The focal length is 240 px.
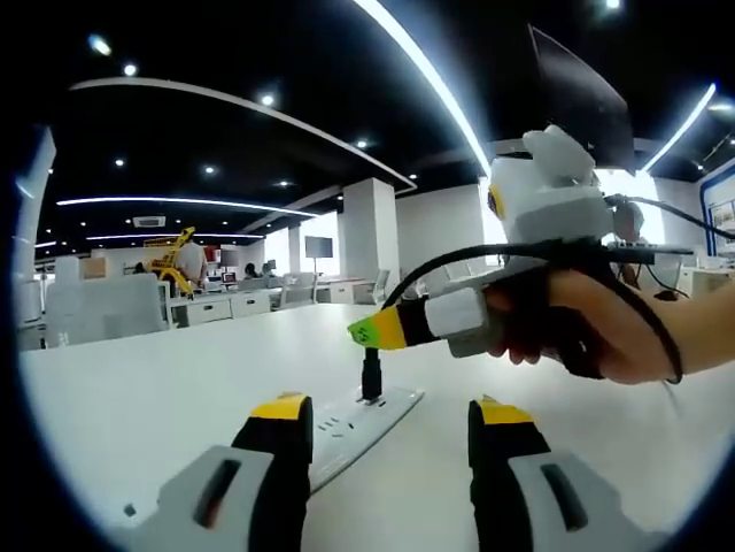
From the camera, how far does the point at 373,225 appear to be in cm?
410.6

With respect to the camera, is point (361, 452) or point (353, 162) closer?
point (361, 452)

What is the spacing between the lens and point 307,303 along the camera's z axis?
247.5 cm

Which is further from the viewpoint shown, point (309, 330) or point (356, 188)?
point (356, 188)

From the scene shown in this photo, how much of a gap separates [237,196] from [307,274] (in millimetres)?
3376

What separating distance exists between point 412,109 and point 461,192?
2.473 m

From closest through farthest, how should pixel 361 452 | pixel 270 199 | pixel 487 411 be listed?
pixel 487 411, pixel 361 452, pixel 270 199

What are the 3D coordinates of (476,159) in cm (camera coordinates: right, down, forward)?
(157.2, -215.6, 361.9)

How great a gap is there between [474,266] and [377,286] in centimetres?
224.3

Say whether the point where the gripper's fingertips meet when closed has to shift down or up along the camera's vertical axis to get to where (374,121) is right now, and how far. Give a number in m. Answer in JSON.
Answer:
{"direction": "up", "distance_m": 2.154}

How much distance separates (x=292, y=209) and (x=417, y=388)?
6041mm

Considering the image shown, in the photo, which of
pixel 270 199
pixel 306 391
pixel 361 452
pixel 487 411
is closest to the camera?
pixel 487 411

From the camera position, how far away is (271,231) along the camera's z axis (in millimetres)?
6062

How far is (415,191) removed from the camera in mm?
5138

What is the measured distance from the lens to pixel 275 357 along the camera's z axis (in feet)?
1.019

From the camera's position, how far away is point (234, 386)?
0.205 metres

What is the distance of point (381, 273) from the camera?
335.6 centimetres

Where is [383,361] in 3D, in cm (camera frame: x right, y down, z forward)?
(-0.3, 9.7, 28.9)

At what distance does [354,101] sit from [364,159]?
1.426m

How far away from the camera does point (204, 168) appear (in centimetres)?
280.1

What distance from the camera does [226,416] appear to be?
148 millimetres

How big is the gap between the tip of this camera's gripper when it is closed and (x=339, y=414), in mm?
76

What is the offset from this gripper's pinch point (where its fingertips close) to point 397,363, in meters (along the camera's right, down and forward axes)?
(0.017, 0.046, 0.156)

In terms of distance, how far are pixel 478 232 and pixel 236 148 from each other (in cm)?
447.7

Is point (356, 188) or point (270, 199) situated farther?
point (270, 199)

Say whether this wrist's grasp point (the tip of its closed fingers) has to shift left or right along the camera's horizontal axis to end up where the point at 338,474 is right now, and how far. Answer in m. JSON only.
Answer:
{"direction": "left", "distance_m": 0.024}

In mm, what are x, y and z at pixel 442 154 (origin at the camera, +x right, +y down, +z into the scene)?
(943, -2123, 3531)
